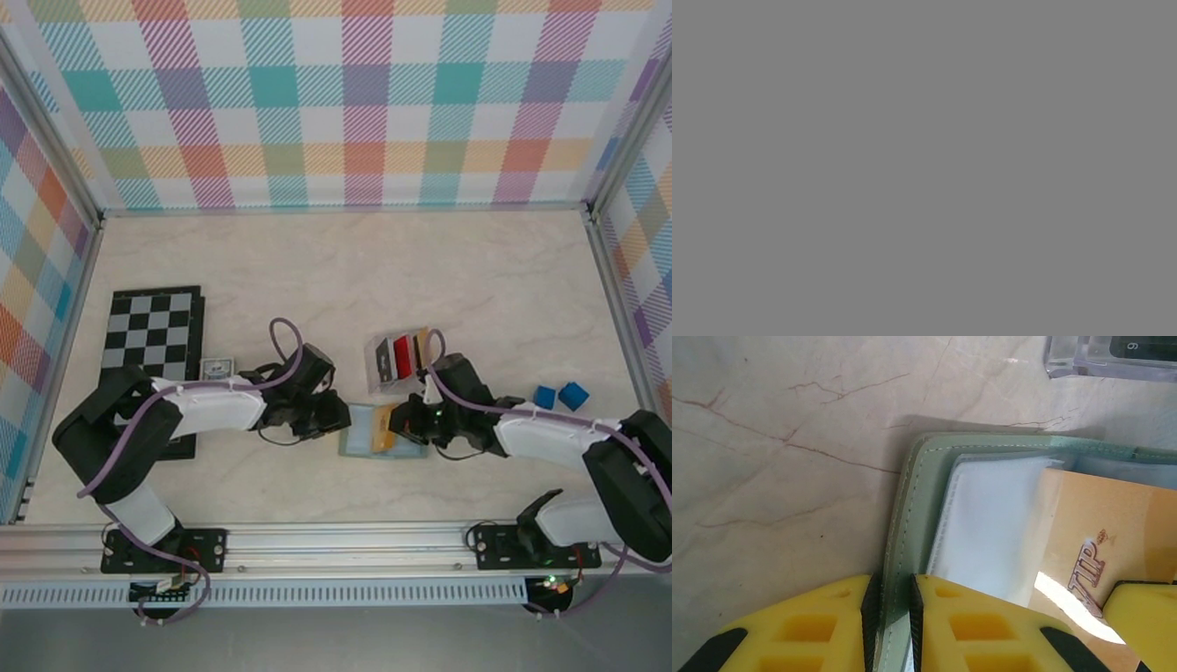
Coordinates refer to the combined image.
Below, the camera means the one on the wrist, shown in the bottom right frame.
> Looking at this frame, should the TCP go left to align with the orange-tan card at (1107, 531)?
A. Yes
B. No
B
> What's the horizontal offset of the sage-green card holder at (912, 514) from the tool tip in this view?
right 0.005 m
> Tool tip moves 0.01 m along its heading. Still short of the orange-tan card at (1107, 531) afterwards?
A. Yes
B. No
A
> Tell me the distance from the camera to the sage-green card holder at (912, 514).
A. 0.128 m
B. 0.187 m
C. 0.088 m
C
